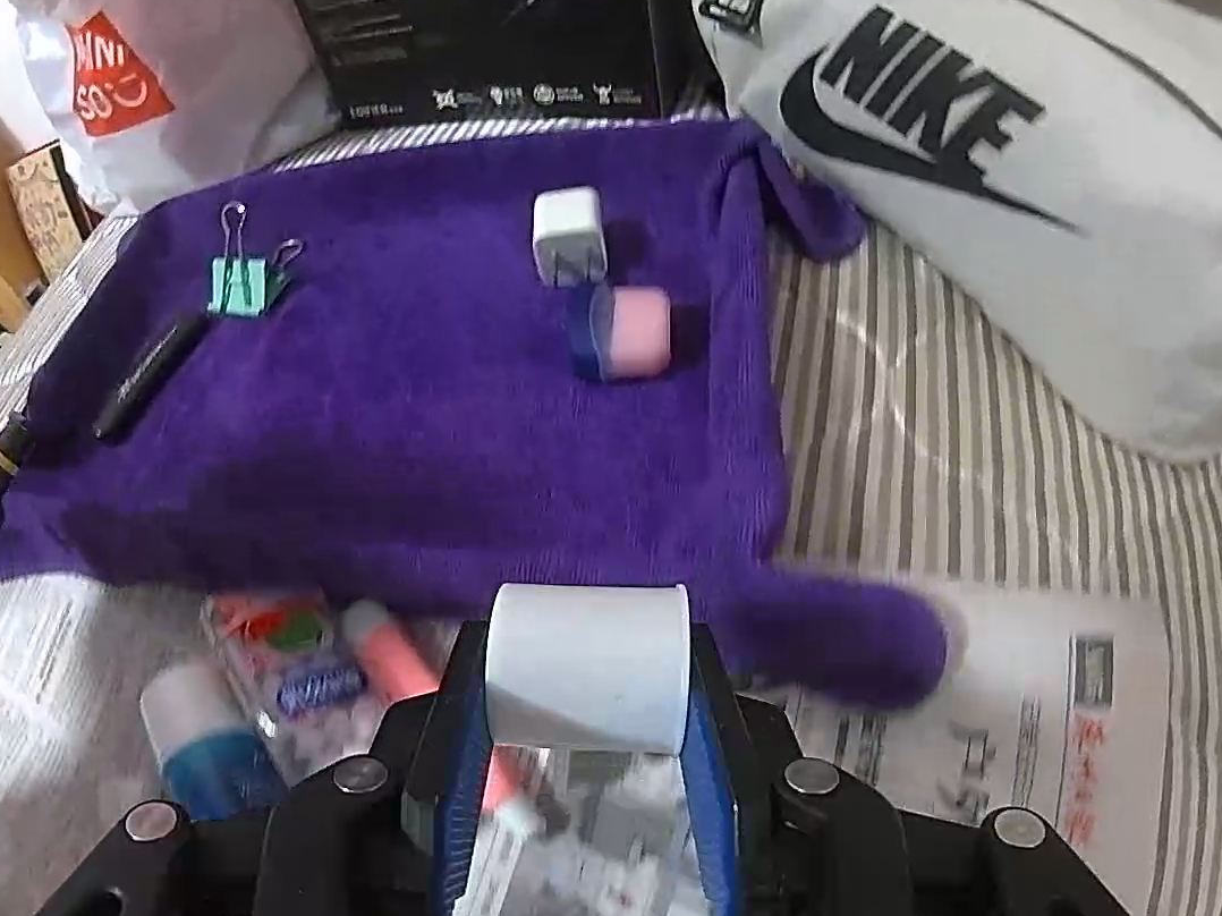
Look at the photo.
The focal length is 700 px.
| viewer distance to the pink tube at x=379, y=644 | 19.1 centimetres. |
| deeper object, the white cap at x=189, y=705 vs the white cylinder at x=580, y=664 | The white cap. |
| the white cylinder at x=580, y=664 - width | 3.1 centimetres. |
